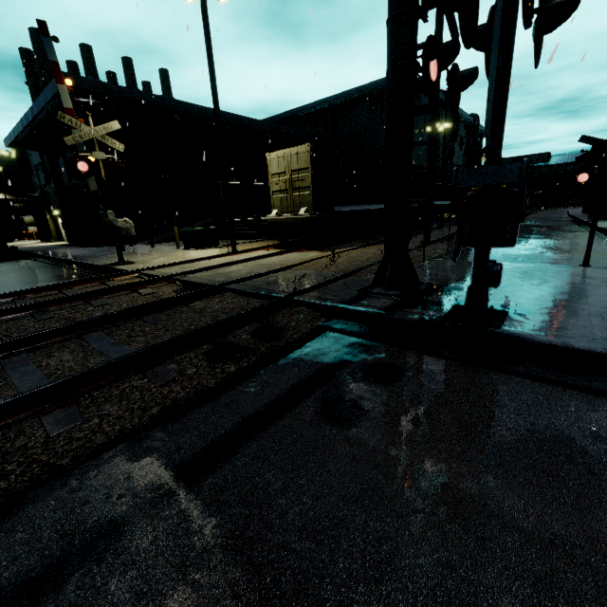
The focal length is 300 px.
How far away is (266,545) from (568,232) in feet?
69.9

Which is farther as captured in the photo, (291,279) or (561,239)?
(561,239)

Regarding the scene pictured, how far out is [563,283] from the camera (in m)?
5.67

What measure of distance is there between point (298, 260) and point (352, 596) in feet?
29.9

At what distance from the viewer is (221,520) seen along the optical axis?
75.4 inches

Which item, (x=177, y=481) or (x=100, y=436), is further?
(x=100, y=436)

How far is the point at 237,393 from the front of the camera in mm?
3273

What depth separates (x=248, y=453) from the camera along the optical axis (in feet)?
7.98

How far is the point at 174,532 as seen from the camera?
6.09 ft

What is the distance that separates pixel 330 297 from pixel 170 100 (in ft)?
86.2

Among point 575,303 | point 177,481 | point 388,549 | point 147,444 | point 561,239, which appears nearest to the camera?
point 388,549

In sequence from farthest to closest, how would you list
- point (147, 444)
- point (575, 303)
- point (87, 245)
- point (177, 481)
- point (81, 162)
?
point (87, 245) > point (81, 162) > point (575, 303) > point (147, 444) > point (177, 481)

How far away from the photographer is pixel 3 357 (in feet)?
13.4

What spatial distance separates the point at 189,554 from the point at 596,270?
8580mm

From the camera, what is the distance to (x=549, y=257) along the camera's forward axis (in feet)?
31.4

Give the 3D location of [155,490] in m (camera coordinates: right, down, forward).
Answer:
(-1.05, 1.33, 2.15)

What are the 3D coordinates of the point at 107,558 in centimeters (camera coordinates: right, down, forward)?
(-112, 146, 174)

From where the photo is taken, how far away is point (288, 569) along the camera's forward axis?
5.34ft

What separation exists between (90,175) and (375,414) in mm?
12325

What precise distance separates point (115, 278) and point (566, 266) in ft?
39.3

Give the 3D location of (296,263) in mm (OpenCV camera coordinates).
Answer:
(-220, -1244, 9367)

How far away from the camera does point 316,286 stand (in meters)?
6.24

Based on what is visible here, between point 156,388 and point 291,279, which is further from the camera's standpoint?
point 291,279
